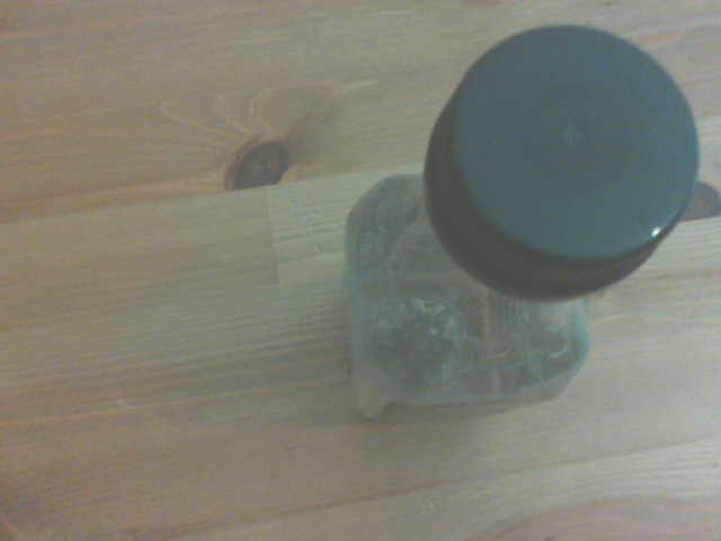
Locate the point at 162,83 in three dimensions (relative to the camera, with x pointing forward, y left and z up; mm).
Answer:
(319, 90, 91)

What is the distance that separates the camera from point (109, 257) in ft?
0.985

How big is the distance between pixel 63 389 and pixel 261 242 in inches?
4.04

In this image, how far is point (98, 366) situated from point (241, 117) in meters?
0.128

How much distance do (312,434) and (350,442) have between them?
0.054ft

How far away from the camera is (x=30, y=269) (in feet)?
0.977

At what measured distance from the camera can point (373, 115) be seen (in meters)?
0.319

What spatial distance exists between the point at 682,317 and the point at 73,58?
0.300m

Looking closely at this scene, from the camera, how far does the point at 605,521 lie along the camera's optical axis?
280 millimetres

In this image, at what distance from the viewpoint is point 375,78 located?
32.3 cm

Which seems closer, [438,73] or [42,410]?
[42,410]

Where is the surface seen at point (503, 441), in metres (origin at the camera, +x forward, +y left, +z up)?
(0.287, -0.061, -0.068)

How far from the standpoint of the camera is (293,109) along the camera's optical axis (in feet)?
1.045

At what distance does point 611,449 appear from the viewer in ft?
0.941

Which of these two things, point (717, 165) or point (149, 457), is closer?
point (149, 457)

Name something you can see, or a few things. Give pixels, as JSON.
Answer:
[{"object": "bottle", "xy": [562, 152]}]

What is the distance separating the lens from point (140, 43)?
0.322 m
